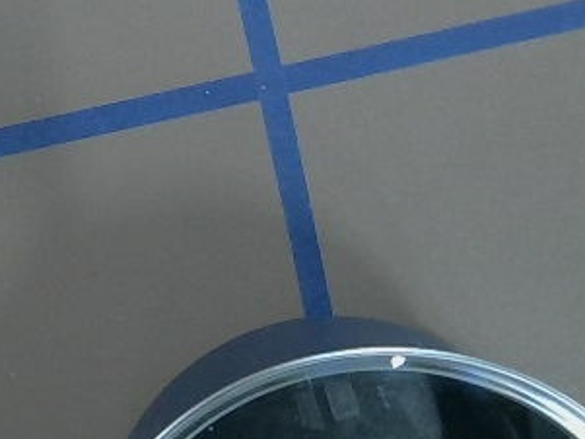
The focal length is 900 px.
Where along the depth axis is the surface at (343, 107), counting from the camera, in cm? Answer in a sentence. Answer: The range from the camera to the surface at (343, 107) is 32.5 cm.
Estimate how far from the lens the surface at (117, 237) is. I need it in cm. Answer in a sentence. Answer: From the lens, the surface at (117, 237) is about 31.9 cm away.
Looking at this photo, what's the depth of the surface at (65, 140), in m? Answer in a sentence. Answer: The estimated depth of the surface at (65, 140) from the camera is 0.314 m.
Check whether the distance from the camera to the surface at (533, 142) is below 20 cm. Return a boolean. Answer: False
